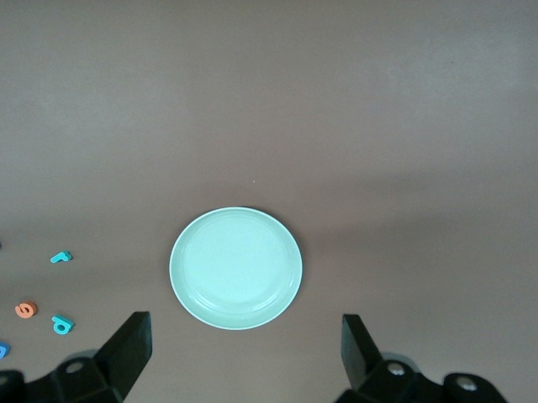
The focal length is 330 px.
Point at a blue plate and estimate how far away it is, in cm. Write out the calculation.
Pixel: (236, 264)
Edges: (170, 268), (301, 268)
Span in pixels = 301 - 170 = 131 px
True span ≈ 19.7 cm
Depth = focal length × true span / span in pixels = 330 × 19.7 / 131 = 49.6 cm
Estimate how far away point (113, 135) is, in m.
0.46
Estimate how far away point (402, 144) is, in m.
0.48
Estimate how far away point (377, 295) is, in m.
0.53
